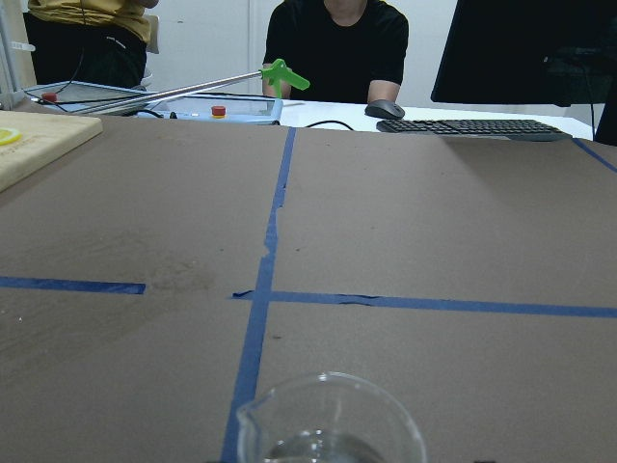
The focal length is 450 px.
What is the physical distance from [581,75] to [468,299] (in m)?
0.633

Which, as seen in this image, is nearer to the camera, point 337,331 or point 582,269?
point 337,331

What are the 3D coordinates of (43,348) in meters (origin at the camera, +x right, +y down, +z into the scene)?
(-0.133, 0.059, 0.222)

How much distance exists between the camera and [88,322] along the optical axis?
24.2 cm

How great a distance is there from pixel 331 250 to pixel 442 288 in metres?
0.083

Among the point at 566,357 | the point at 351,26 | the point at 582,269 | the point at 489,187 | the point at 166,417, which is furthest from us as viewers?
the point at 351,26

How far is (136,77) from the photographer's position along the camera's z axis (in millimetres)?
1561

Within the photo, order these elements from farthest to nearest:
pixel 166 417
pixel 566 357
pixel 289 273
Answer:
1. pixel 289 273
2. pixel 566 357
3. pixel 166 417

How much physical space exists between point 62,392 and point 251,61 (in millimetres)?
2405

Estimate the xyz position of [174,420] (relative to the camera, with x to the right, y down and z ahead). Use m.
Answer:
(-0.058, 0.081, 0.191)

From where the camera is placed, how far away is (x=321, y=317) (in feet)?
0.846

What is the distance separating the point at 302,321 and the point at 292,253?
0.252 ft

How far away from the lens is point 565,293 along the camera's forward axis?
29.7 cm

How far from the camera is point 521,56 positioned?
67.0cm

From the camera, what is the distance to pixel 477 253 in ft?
1.113

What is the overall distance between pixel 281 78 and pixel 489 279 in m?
0.977

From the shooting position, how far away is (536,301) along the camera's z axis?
0.941ft

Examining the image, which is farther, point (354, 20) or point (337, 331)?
point (354, 20)

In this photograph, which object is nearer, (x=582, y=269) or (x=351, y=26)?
(x=582, y=269)

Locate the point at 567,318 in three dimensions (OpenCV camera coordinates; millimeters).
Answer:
(158, 54, 272)

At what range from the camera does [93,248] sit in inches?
12.19

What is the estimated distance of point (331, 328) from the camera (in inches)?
9.87

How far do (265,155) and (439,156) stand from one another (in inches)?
8.40
